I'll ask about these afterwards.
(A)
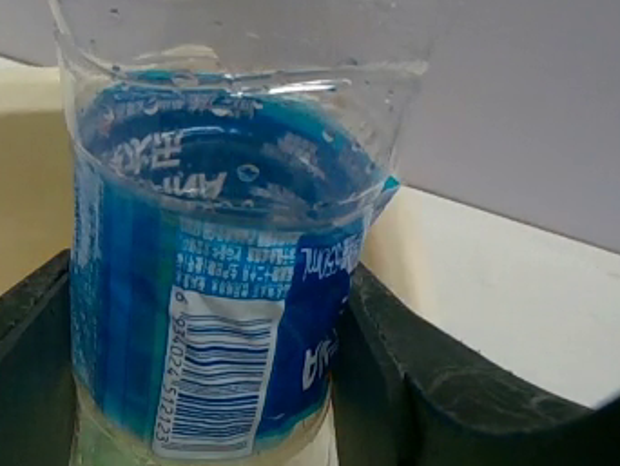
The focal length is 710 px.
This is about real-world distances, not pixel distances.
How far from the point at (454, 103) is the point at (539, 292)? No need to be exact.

8 inches.

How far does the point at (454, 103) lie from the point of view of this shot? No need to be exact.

20 inches.

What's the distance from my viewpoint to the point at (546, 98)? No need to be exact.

19 inches.

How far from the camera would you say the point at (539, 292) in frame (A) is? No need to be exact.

24 inches.

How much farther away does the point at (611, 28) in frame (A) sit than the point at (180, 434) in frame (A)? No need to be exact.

12 inches.

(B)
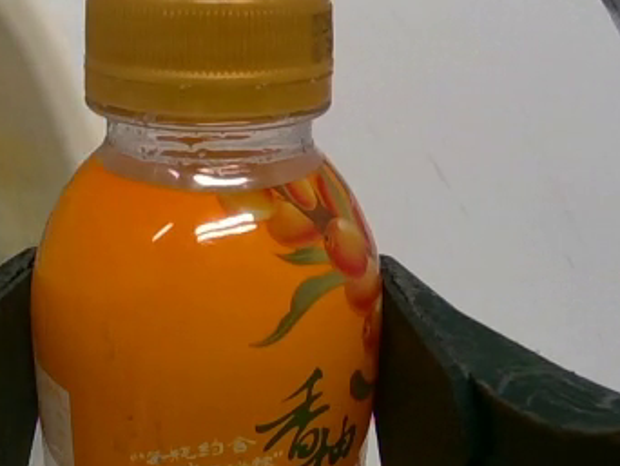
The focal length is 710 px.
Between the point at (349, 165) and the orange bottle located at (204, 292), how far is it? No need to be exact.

20 inches.

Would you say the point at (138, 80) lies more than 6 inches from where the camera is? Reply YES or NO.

NO.

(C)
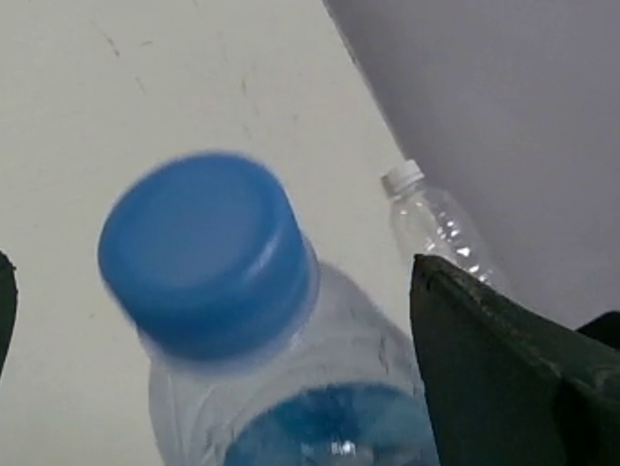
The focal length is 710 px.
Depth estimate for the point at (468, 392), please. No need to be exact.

5 inches.

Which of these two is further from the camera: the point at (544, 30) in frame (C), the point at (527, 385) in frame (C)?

The point at (544, 30) in frame (C).

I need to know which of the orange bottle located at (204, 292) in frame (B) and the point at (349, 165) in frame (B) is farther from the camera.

The point at (349, 165) in frame (B).

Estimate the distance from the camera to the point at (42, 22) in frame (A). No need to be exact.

20 inches.

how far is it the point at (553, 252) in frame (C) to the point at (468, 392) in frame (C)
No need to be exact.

26 inches.

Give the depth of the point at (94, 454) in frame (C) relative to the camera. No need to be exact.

17 inches.

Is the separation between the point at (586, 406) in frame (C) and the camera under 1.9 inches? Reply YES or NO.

NO.

